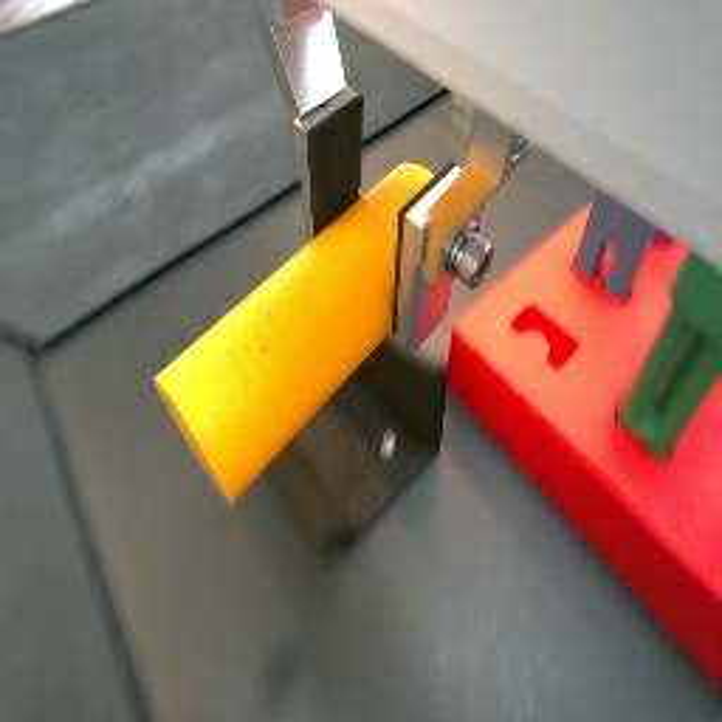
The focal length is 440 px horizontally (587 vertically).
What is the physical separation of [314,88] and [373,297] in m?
0.05

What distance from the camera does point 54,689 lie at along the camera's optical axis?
0.23 m

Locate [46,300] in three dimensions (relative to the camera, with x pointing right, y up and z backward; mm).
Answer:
(-280, 41, -398)

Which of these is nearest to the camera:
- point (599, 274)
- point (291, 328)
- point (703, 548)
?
point (291, 328)

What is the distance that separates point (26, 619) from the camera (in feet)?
0.81

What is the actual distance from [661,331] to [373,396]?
0.615ft

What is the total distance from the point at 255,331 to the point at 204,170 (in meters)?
0.38

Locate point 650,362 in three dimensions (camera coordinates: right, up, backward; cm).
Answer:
(16.1, -0.1, -23.6)

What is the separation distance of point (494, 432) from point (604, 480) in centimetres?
8.2

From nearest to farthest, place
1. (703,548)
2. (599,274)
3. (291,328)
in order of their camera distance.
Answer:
(291,328), (703,548), (599,274)

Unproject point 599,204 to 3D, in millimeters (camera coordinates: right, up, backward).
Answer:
(170, 81, -301)

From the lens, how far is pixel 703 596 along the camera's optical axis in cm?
22.3

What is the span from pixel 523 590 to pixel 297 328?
0.22 metres

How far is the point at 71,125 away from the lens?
414 mm

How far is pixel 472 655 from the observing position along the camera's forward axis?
0.25 meters

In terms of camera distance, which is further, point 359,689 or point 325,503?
point 325,503

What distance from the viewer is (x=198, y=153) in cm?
45.5

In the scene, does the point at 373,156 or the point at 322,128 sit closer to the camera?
the point at 322,128

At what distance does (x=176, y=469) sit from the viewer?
0.33 metres

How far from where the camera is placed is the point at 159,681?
0.26m

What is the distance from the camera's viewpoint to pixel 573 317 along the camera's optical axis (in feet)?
1.02

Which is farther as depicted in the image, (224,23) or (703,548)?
(224,23)

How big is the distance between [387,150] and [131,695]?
1.529ft
